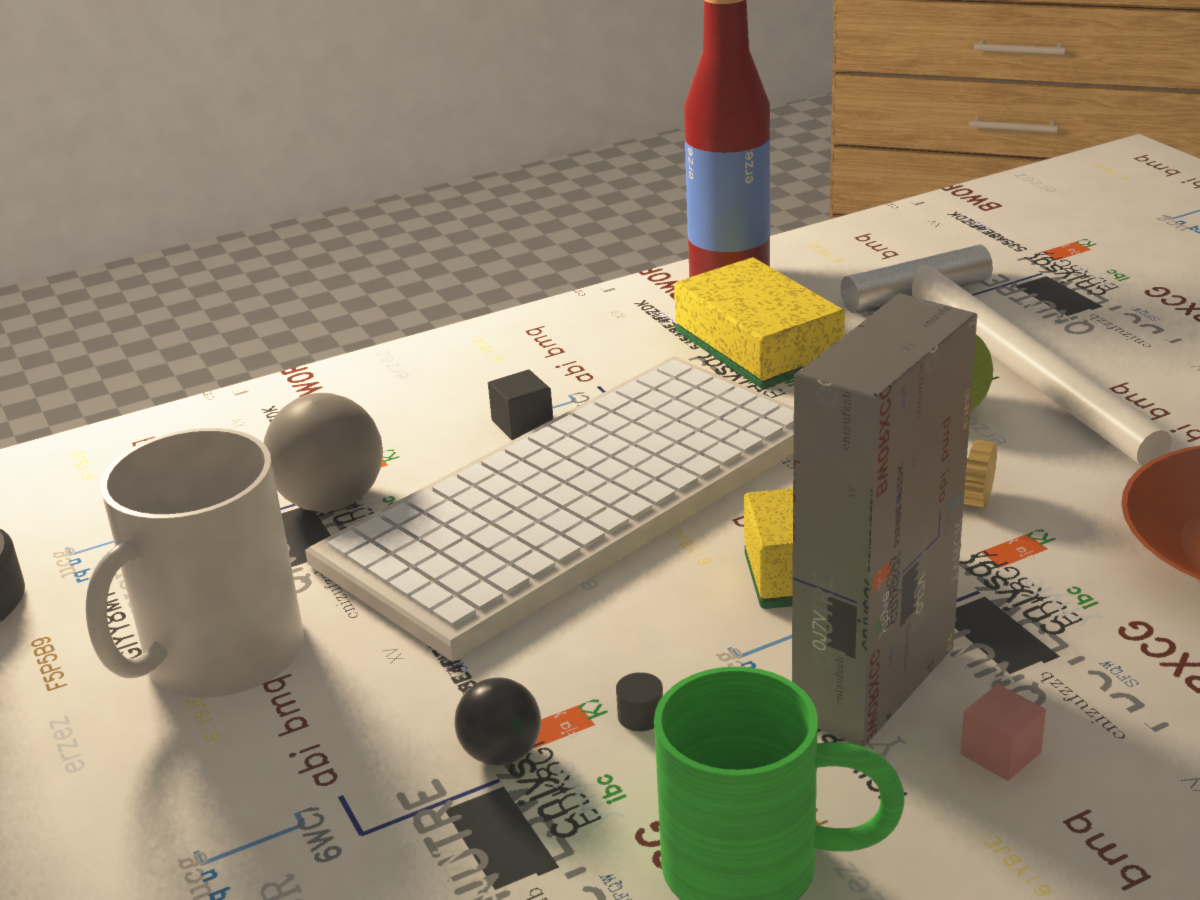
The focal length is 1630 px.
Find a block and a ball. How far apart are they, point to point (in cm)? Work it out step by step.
Block: pixel (520, 403), depth ~ 102.6 cm
Ball: pixel (497, 721), depth ~ 75.7 cm
Gap across the image ~ 15.5 cm
Depth gap = 102.6 - 75.7 = 26.9 cm
Total distance = sqrt(gap across the image**2 + depth gap**2) = sqrt(15.5**2 + 26.9**2) = 31.0 cm
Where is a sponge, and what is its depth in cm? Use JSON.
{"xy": [756, 320], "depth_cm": 107.6}
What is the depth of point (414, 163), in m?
3.46
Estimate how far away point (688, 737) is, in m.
0.71
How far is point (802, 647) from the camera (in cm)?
77.1
